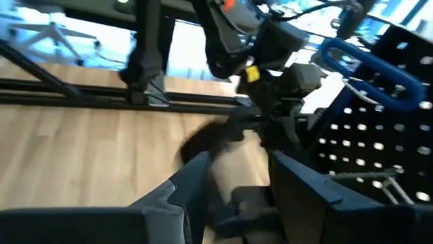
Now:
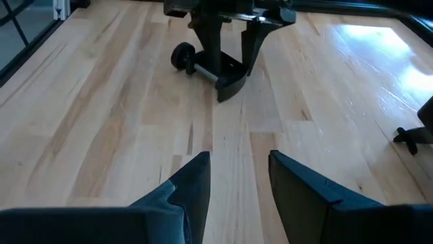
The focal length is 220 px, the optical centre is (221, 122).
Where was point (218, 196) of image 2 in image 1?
out of view
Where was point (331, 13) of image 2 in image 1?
[202, 113]
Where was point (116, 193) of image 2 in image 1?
out of view
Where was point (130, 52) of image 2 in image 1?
[8, 178]
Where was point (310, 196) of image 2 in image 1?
on the gripper
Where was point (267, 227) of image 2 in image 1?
out of view
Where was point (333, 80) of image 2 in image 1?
hidden
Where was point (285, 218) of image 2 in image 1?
on the gripper
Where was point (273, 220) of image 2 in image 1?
out of view
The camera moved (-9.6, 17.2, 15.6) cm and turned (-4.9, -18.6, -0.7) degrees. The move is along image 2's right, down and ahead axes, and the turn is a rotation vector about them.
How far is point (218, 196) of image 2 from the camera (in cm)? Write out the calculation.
Same point in image 1: out of view, so can't triangulate
Depth ≈ 21.0 cm
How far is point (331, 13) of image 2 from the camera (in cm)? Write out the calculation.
Same point in image 1: (202, 113)
Lens distortion: small
With the camera's turn undone = (202, 113) rotated by (4.9, 18.6, 0.7) degrees = (275, 94)
Shift in y = 94 - 13 = 81 px
Pixels from centre = 94 - 122 = -28 px
Depth = (focal length * move down - pixels from centre * move ahead) / shift = (220 * 17.2 - (-28) * 15.6) / 81 = (3784 - (-436.8)) / 81 = 4220.8 / 81 = 52.1 cm
